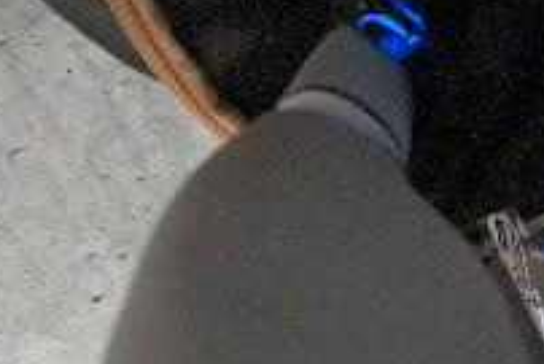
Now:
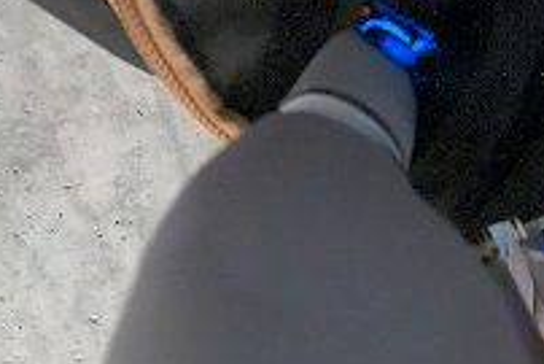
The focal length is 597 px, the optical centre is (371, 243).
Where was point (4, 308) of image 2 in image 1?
[21, 158]
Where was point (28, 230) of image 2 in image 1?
[39, 84]
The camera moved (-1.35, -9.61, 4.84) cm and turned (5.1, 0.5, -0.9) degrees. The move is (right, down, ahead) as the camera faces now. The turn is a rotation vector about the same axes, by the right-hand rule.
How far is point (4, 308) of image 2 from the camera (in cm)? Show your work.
Same point in image 1: (21, 158)
Lens distortion: small, but non-square pixels can throw off triangulation
Depth by eye ≈ 61.6 cm
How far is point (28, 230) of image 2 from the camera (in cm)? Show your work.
Same point in image 1: (39, 84)
Lens distortion: small, but non-square pixels can throw off triangulation
Depth by eye ≈ 62.1 cm
